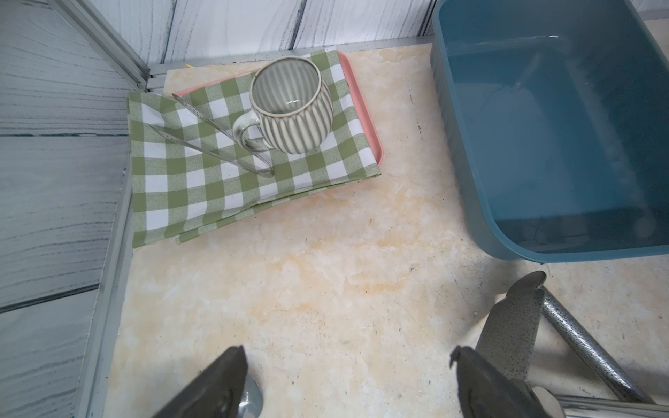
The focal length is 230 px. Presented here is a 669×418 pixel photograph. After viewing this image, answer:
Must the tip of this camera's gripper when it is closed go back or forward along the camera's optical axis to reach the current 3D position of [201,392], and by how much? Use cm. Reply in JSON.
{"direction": "back", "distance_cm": 2.6}

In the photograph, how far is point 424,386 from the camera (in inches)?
9.73

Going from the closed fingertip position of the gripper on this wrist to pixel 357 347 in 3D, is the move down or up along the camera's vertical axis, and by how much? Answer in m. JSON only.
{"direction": "down", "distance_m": 0.082}

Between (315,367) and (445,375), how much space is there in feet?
0.459

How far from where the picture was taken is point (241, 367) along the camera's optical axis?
9.1cm

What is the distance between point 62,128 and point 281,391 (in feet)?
1.409

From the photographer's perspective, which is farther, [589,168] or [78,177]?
[78,177]

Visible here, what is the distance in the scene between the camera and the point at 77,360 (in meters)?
0.301

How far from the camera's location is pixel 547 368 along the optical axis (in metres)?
0.246

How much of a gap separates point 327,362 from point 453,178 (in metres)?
0.263

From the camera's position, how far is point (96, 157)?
0.352 metres

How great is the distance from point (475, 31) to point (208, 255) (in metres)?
0.478

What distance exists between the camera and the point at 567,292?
267 mm

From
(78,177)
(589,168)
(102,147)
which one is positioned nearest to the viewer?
(589,168)

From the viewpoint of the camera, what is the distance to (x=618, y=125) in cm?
30.2

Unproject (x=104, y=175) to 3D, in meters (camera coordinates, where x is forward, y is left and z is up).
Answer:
(0.361, 0.367, 0.065)

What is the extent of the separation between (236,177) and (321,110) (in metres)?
0.145

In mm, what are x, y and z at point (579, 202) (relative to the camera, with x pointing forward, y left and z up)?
(292, -297, 21)

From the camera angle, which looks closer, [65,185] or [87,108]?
[65,185]

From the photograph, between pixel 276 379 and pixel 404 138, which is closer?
pixel 276 379

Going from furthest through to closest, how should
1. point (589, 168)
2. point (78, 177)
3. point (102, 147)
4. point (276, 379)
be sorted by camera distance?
point (102, 147)
point (78, 177)
point (589, 168)
point (276, 379)

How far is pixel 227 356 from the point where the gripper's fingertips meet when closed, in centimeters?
4.3

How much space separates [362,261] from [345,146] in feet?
0.478

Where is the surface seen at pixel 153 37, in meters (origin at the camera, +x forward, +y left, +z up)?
(0.373, 0.299, 0.274)

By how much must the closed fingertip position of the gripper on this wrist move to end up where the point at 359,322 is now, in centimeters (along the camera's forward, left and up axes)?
(17.2, -2.1, -5.8)

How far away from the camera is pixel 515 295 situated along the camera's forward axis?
24.9cm

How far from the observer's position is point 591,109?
31.6 centimetres
